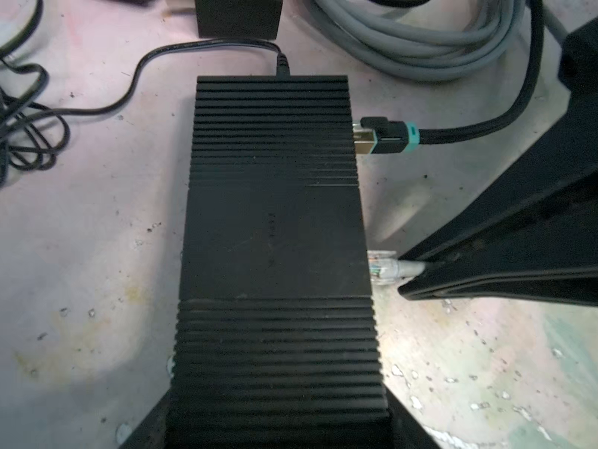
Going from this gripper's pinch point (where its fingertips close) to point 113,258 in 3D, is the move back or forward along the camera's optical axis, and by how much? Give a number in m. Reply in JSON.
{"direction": "forward", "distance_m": 0.019}

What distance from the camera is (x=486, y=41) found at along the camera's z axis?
21.0cm

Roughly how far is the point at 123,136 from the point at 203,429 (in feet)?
0.434

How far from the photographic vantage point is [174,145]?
132 millimetres

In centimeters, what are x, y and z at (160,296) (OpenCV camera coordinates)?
(-6.4, 3.1, 10.8)

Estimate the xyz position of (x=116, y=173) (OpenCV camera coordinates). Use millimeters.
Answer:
(-92, -24, 120)

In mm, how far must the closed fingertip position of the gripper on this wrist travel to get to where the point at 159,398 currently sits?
51

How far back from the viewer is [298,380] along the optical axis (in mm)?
74

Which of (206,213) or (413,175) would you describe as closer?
(206,213)

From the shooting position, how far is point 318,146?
0.108 metres

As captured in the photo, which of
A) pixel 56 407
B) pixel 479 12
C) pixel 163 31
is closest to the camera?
pixel 56 407

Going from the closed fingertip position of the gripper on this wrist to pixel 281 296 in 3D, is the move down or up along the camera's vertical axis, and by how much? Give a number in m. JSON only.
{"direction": "up", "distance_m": 0.035}

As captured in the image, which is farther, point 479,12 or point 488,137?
point 479,12

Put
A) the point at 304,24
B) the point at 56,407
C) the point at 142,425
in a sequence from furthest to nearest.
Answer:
1. the point at 304,24
2. the point at 56,407
3. the point at 142,425

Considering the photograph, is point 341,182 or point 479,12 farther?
point 479,12

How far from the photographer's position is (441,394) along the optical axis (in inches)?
4.98

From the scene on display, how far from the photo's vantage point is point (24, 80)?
0.123 meters

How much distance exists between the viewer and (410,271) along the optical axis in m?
0.106

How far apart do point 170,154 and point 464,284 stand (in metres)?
0.145

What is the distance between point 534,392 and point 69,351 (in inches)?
9.02

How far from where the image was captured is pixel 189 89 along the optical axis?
0.145m

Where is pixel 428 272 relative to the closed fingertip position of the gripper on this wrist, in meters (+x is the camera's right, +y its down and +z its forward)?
(0.062, -0.039, 0.017)

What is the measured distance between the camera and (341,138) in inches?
4.34

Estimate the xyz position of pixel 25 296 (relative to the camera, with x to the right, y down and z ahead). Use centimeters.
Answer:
(-11.7, 2.8, 9.5)

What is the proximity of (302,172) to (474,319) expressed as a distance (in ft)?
0.408

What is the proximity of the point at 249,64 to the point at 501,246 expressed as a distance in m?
0.156

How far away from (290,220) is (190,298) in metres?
0.043
